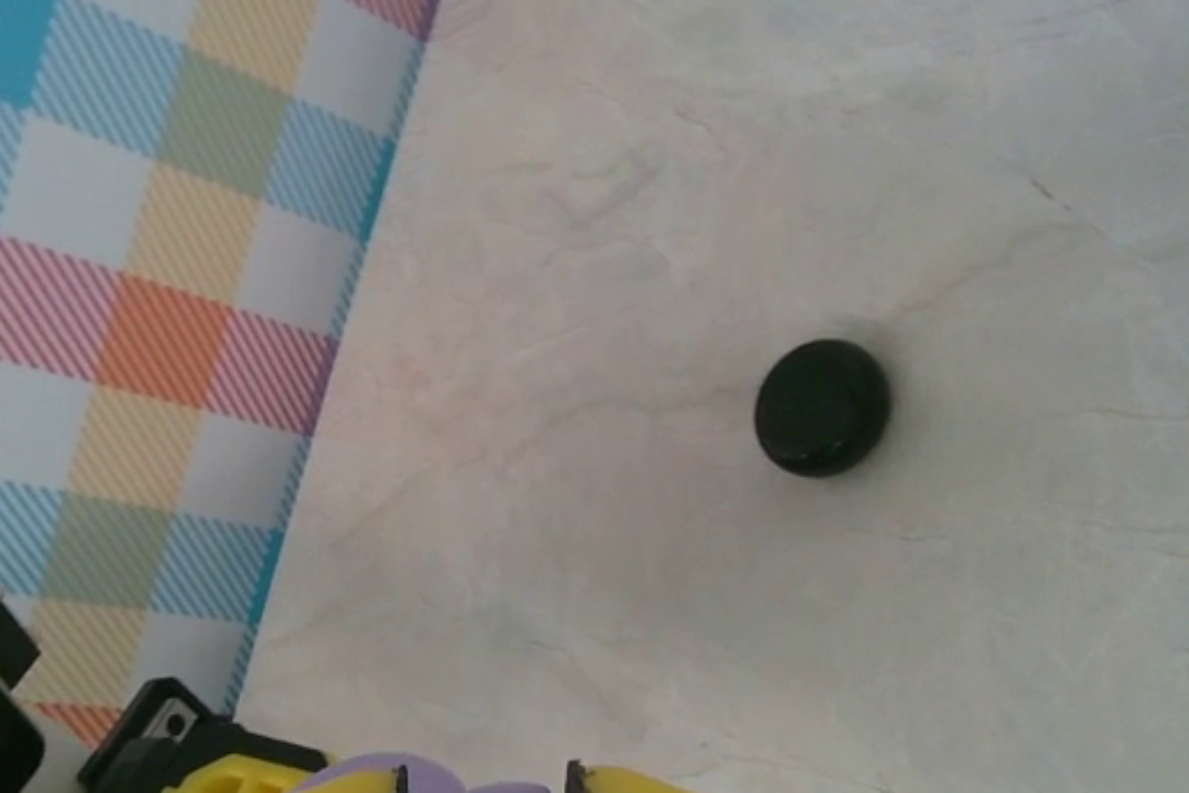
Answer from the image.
From the image, the width of the black puck seen at x=823, y=402 is estimated at 46 millimeters.
Looking through the camera, the black puck seen at x=823, y=402 is about 308 millimeters away.
